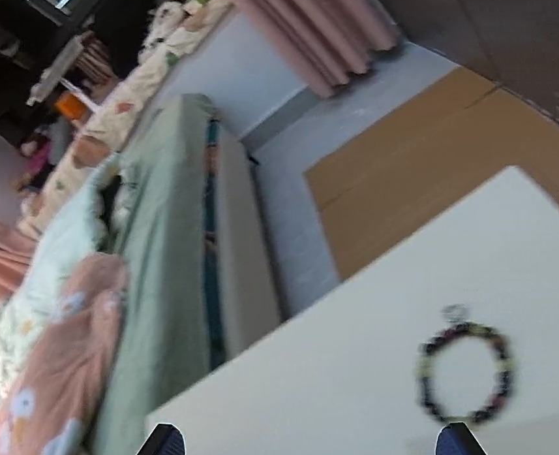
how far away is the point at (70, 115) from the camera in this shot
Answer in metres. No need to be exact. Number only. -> 1.63
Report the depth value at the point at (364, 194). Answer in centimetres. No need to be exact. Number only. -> 110
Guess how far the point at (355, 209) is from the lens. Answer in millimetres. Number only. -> 1084
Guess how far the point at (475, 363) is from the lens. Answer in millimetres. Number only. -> 200
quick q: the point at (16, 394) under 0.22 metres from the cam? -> no
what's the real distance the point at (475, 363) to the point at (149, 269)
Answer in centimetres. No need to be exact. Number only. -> 57
